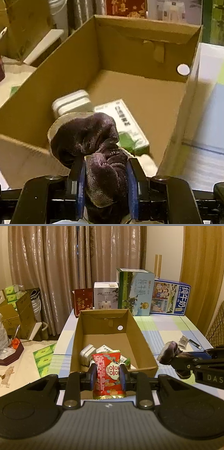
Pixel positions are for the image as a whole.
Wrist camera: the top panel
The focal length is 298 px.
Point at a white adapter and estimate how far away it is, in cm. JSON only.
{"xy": [72, 104], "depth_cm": 46.7}
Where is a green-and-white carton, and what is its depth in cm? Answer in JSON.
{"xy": [126, 123], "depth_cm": 46.5}
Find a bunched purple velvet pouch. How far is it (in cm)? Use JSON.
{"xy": [95, 149], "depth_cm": 14.6}
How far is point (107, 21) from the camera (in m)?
0.56
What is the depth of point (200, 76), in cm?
59.9
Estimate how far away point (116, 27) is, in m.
0.56
